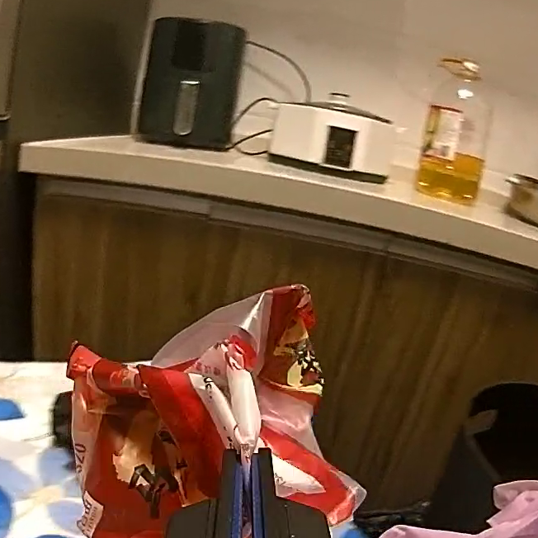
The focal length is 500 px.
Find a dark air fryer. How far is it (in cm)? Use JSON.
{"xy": [195, 59], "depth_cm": 96.9}
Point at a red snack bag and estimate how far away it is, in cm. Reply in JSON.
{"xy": [150, 443], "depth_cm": 14.0}
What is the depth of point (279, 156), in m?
1.01
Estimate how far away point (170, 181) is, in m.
0.76
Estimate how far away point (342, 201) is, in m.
0.75
